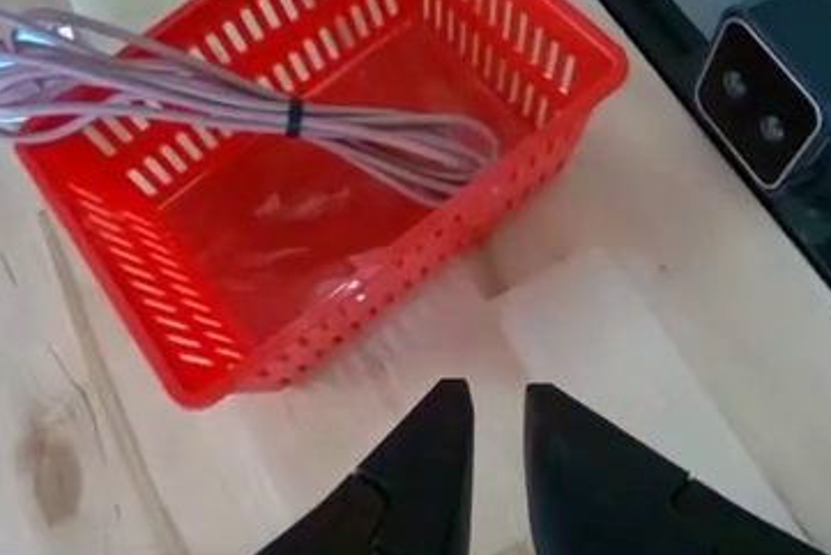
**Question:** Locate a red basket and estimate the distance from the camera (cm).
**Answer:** <332, 178>, 27.5 centimetres

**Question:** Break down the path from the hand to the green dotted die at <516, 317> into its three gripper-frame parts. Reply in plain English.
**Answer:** I can't tell, because I don't see any green dotted die.

